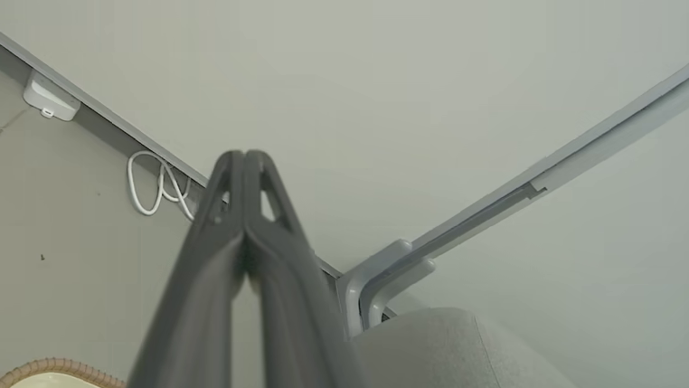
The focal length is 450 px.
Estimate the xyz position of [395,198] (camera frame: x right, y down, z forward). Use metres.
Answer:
(0.096, 0.006, 0.900)

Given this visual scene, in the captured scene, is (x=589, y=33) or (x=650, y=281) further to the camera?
(x=650, y=281)

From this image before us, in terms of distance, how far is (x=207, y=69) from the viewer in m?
0.684

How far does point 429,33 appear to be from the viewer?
27.29 inches

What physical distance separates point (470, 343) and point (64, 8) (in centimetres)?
78.0

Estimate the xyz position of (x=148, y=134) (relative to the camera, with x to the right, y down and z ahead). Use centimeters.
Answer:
(-35.2, -10.5, 74.9)

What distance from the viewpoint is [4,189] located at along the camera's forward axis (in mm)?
558

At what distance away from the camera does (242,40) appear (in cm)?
66.1

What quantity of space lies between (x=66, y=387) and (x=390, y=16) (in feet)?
2.041

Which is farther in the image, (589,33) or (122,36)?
(589,33)

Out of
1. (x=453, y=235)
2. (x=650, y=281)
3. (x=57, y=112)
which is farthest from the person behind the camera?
(x=650, y=281)

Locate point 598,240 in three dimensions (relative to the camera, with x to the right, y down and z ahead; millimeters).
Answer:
(506, 87, 1015)

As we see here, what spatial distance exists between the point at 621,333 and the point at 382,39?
0.979 m

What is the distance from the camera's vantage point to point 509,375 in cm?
65.2

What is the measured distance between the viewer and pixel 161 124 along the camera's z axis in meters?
0.738

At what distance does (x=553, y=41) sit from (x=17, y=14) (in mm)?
847

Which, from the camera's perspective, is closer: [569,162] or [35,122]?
[35,122]

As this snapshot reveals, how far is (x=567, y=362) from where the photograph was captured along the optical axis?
129.5 centimetres

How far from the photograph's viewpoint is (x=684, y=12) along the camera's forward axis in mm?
719

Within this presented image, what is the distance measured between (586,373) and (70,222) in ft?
4.328

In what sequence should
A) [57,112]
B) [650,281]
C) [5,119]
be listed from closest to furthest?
1. [5,119]
2. [57,112]
3. [650,281]

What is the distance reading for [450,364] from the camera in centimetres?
66.2

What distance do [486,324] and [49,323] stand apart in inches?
24.17
